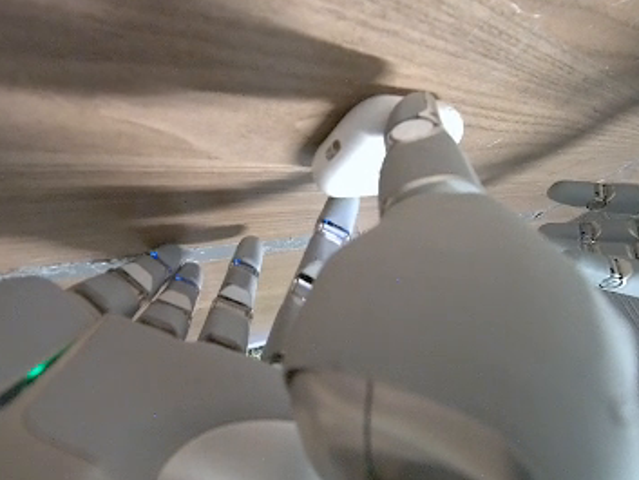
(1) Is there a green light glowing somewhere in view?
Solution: Yes, at the lower left.
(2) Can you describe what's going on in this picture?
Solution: A grey robotic hand with jointed fingers is reaching toward a smooth, rounded white object on a wood-grain surface. Part of another robotic hand is visible at the right edge. Dark shadows fall across the wood.
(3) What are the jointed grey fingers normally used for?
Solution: They are used for gripping and handling objects.
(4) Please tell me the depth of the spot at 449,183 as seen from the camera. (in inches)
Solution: 3.3 inches
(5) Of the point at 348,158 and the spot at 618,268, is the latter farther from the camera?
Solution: yep
